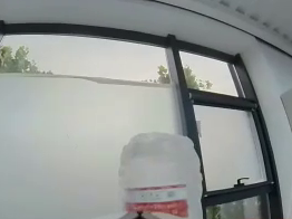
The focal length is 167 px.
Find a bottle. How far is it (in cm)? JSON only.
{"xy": [159, 172], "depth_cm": 46.2}
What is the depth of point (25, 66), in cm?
117.7
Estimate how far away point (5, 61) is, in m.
1.151
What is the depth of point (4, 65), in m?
1.139
